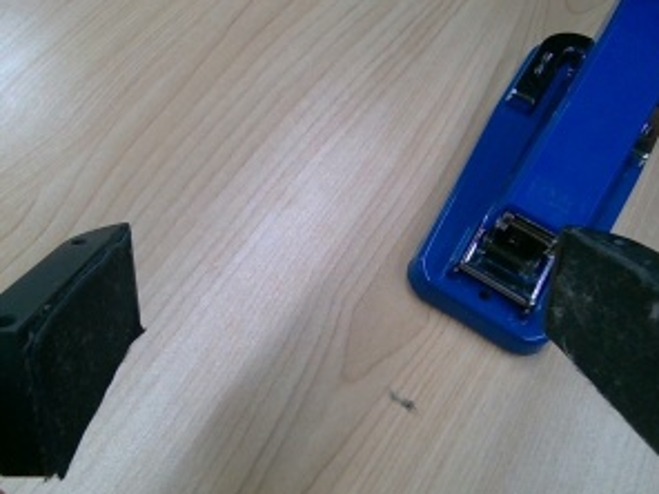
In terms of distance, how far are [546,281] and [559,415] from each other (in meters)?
0.041

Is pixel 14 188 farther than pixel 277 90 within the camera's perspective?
No

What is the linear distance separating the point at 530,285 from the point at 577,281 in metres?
0.063

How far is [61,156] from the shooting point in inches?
7.08

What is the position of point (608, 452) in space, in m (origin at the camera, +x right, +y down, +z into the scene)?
(0.083, 0.061, 0.151)

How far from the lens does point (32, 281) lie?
7.2 cm

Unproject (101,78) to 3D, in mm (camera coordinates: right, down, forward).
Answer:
(-97, -72, 197)

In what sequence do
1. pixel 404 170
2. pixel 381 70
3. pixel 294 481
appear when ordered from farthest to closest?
pixel 381 70
pixel 404 170
pixel 294 481

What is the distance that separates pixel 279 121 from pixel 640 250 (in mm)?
140

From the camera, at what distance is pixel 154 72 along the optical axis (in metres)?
0.201

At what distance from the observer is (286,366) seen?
6.05 inches

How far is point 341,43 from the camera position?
21.5 cm

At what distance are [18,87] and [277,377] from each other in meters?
0.163

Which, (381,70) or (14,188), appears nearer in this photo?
(14,188)

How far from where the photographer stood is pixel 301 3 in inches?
8.84

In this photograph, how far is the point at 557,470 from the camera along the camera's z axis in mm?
147

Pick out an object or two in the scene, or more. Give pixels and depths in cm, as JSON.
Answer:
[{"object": "stapler", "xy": [575, 141], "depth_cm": 14.7}]

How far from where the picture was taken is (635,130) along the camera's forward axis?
0.484 feet
